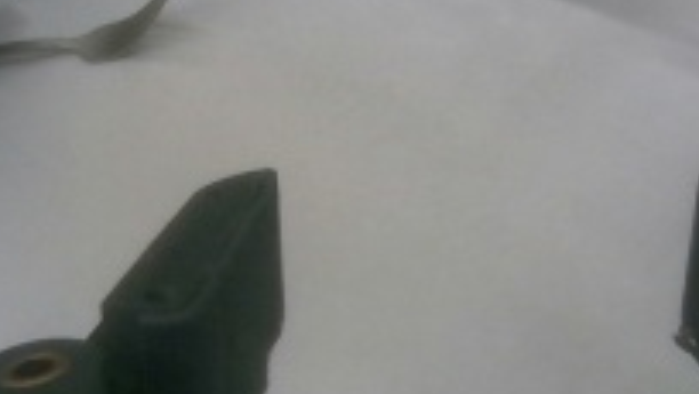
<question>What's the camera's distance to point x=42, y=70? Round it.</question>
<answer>About 0.32 m</answer>
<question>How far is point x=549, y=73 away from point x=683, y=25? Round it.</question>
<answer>About 0.05 m</answer>
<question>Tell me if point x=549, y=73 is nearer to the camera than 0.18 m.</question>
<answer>No</answer>
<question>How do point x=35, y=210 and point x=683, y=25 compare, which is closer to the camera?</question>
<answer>Point x=683, y=25</answer>
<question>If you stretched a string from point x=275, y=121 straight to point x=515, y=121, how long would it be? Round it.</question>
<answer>About 0.08 m</answer>
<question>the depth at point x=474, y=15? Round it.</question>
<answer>About 0.26 m</answer>
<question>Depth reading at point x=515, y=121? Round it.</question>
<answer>About 0.23 m</answer>
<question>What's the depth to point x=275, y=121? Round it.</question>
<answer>About 0.26 m</answer>
